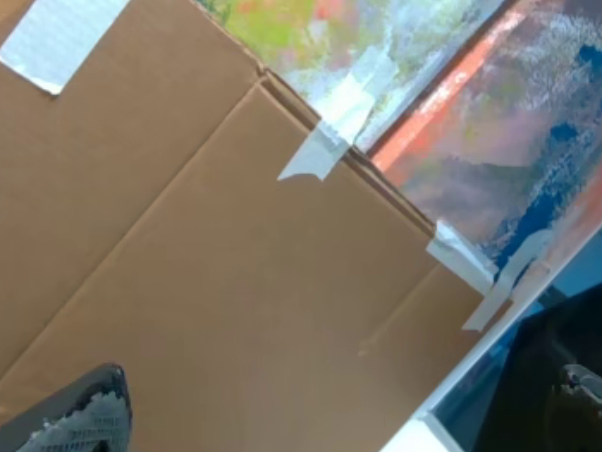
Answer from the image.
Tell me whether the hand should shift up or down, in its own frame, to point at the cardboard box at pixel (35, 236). Shift down.
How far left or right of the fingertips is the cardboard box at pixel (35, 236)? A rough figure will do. 10 in to the left, more or less.
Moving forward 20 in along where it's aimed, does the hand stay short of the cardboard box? No
